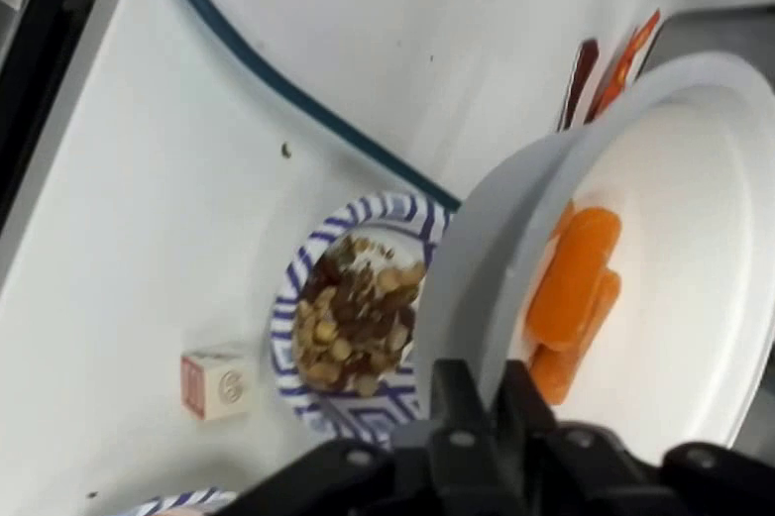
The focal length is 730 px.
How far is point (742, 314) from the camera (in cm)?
24.6
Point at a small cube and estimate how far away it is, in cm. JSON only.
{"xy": [213, 365], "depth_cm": 37.4}
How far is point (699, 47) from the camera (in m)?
0.52
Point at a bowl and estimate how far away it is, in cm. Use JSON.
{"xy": [398, 220], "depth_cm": 41.7}
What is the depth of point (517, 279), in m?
0.16
